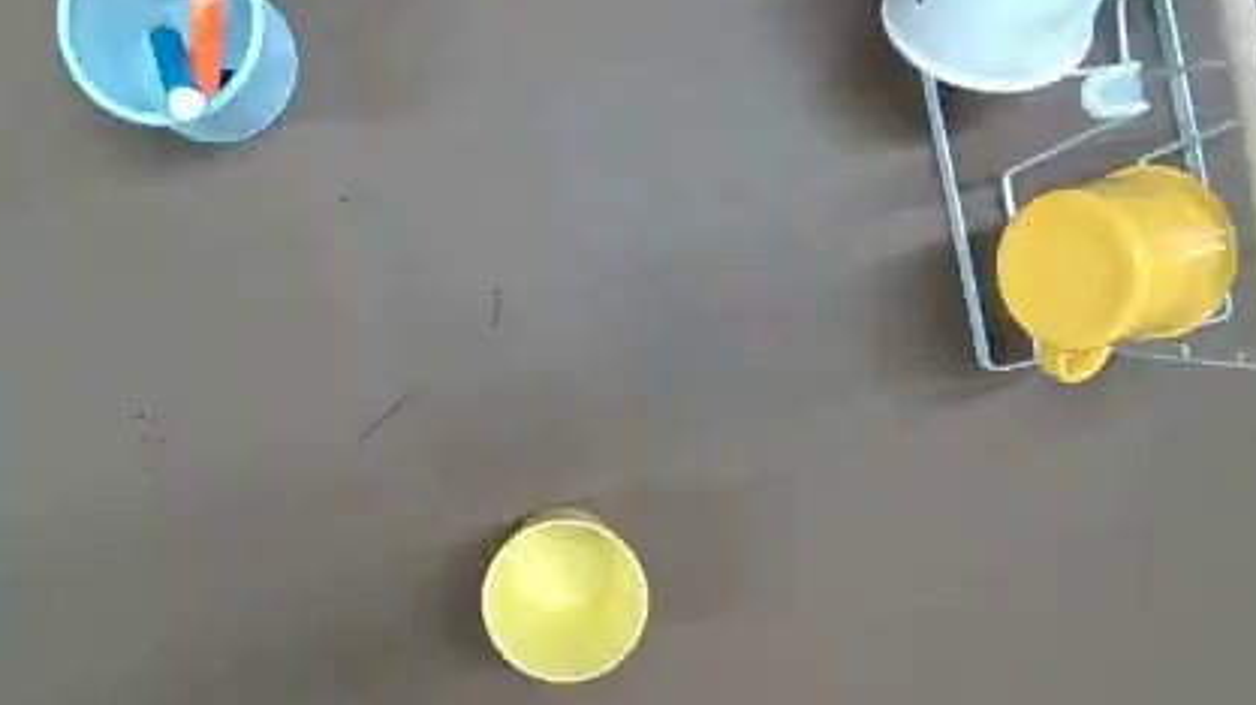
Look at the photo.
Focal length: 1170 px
If I add a logo on one half, which half keeps it off the yellow IKEA cup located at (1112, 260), left or right? Answer: left
To push the yellow IKEA cup off the nearer of the photo's left and right edges, which side of it do I poke, left or right? Answer: left
